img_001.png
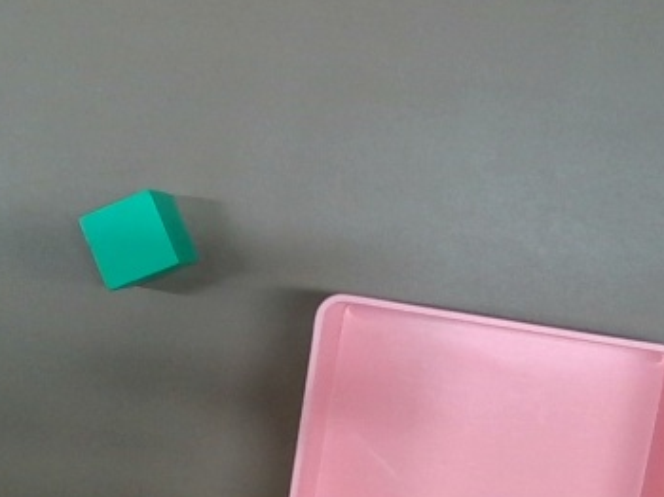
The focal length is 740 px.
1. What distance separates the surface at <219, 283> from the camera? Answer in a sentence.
Along the camera's viewing axis, the surface at <219, 283> is 49.9 cm out.
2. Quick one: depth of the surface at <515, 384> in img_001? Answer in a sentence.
The surface at <515, 384> in img_001 has a depth from the camera of 48.4 cm.
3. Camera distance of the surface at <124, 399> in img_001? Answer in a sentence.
The z-distance from the camera to the surface at <124, 399> in img_001 is 50.4 cm.
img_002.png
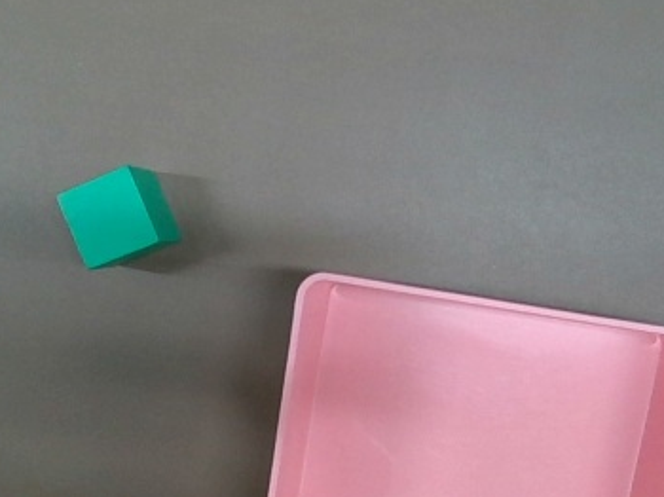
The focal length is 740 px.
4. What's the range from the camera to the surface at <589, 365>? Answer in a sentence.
Relative to the camera, the surface at <589, 365> sits at a depth of 47.0 cm.
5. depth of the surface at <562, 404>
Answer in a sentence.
The z-distance from the camera to the surface at <562, 404> is 47.2 cm.
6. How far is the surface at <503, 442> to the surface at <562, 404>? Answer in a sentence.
Between the surface at <503, 442> and the surface at <562, 404>, the distance is 4.6 cm.
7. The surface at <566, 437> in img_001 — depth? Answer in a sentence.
The surface at <566, 437> in img_001 is at a depth of 48.3 cm.
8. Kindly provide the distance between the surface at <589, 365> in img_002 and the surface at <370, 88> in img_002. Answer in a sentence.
Between the surface at <589, 365> in img_002 and the surface at <370, 88> in img_002, the distance is 22.8 cm.
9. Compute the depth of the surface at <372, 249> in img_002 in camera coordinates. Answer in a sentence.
The surface at <372, 249> in img_002 is at a depth of 48.0 cm.
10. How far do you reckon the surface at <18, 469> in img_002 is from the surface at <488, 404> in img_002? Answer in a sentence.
The real-world distance between the surface at <18, 469> in img_002 and the surface at <488, 404> in img_002 is approximately 32.7 cm.
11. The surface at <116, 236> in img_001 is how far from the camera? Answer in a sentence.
The camera is separated from the surface at <116, 236> in img_001 by 45.5 cm.
